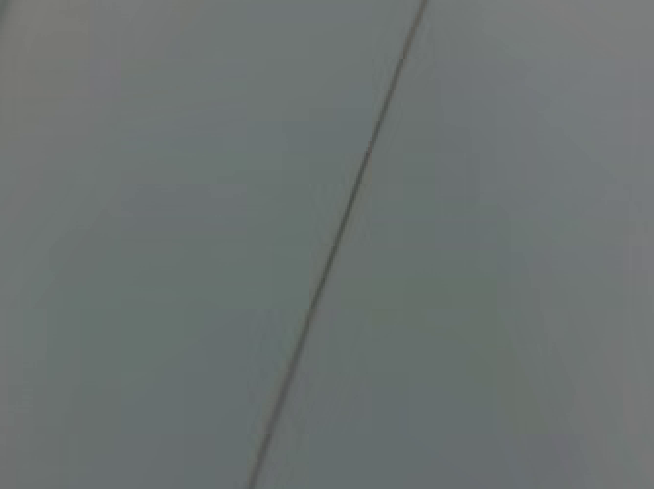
Measure the spot at column 112, row 51 to the spot at column 329, row 177, straight line.
A: 656 mm B: 125 mm C: 378 mm D: 217 mm
Answer: D
How far does the spot at column 233, row 245 sit from the spot at column 545, row 335?
A: 189 mm B: 87 mm
Answer: A
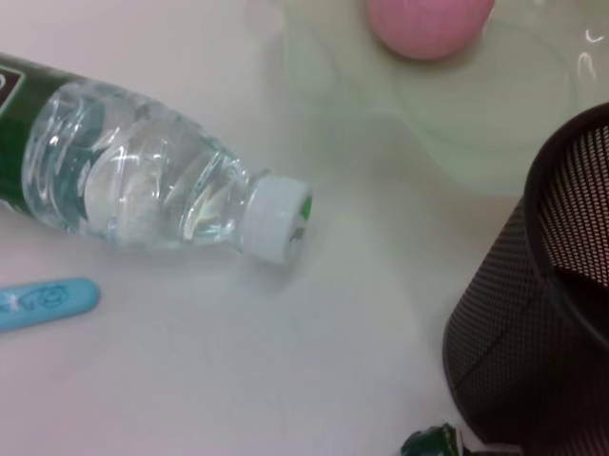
Measure the spot at column 459, row 264 to the spot at column 577, row 240, straight line.
A: 51 mm B: 75 mm
Answer: A
How far does the spot at column 354, row 46 sit from the spot at column 15, row 42?
A: 179 mm B: 377 mm
Answer: A
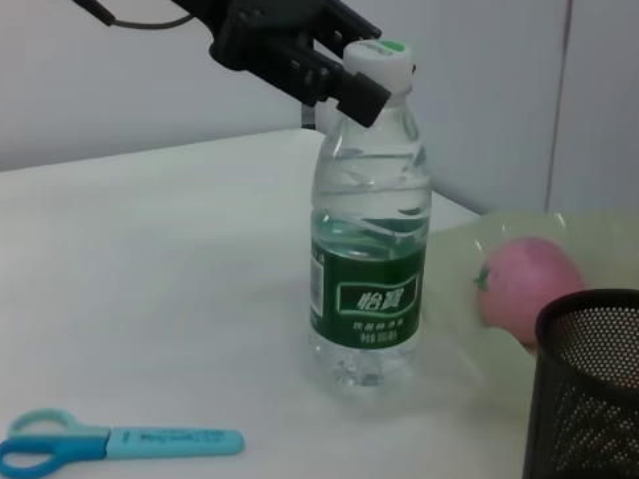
Measure the spot at column 46, row 372 to the spot at column 279, row 405, straight line.
A: 79 mm B: 144 mm C: 43 mm
Answer: B
How far does the spot at column 560, row 342 sit from the spot at column 12, row 111?
A: 138 mm B: 655 mm C: 1427 mm D: 300 mm
Answer: B
